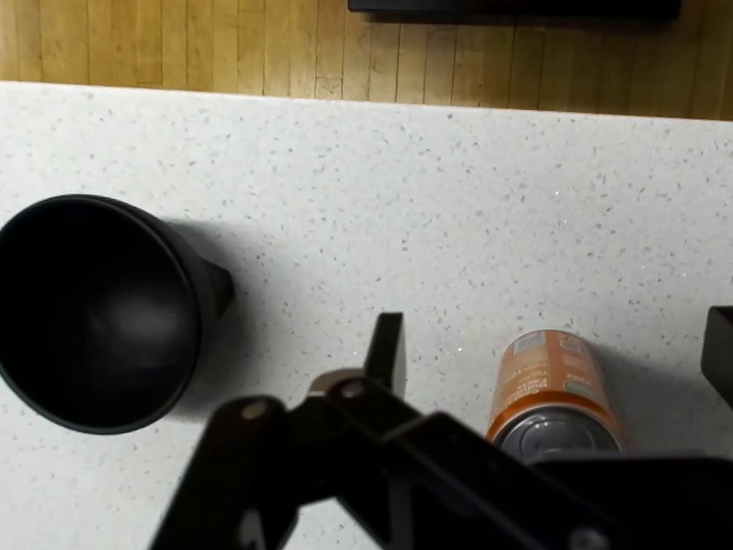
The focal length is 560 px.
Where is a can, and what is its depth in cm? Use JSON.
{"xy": [552, 415], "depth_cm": 21.5}
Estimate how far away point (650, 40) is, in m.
1.110
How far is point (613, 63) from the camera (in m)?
1.127
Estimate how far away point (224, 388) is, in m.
0.343
